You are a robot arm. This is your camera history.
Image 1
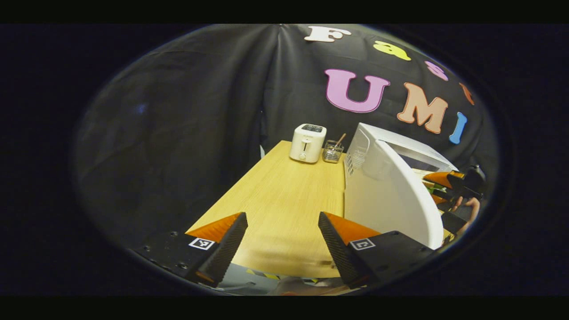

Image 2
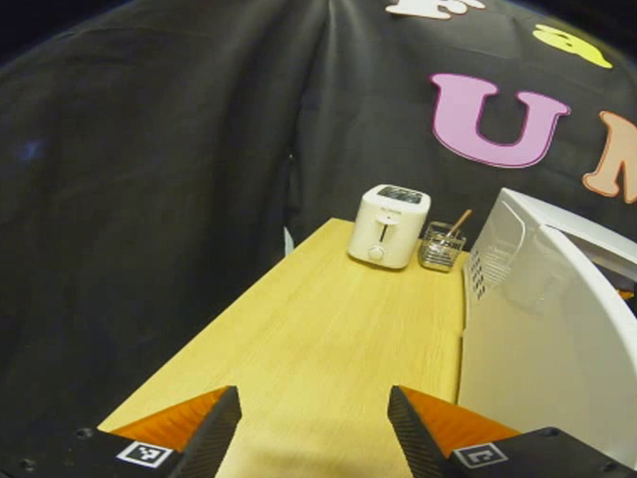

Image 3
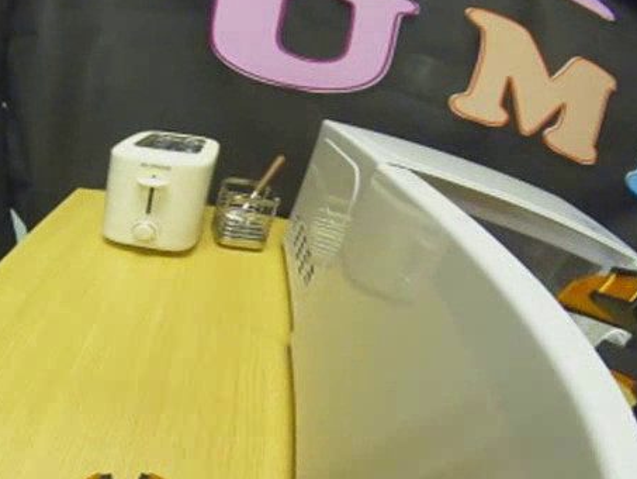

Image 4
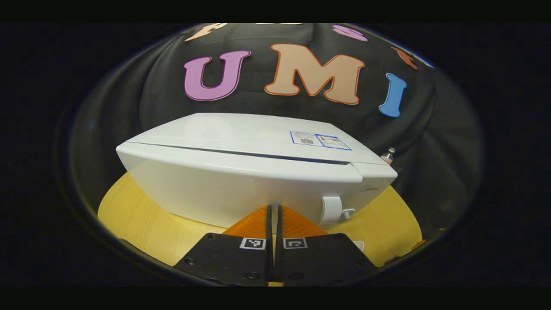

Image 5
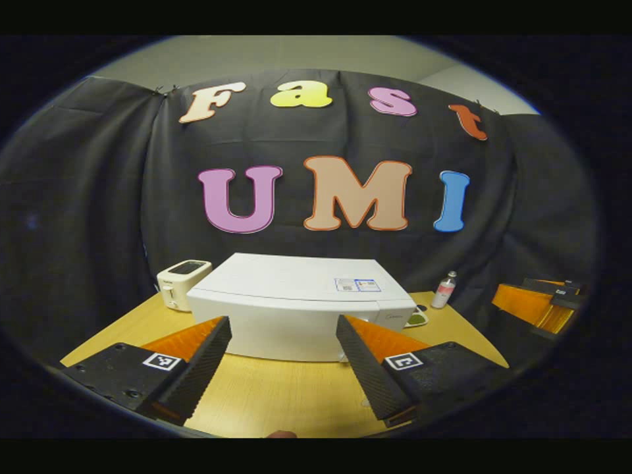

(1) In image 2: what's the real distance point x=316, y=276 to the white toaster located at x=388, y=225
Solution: 16.3 cm.
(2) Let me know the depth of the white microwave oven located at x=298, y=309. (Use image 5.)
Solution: 32.1 cm.
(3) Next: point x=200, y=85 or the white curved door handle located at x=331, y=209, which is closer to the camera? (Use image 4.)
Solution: The white curved door handle located at x=331, y=209.
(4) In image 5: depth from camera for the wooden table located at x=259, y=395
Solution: 28.3 cm.
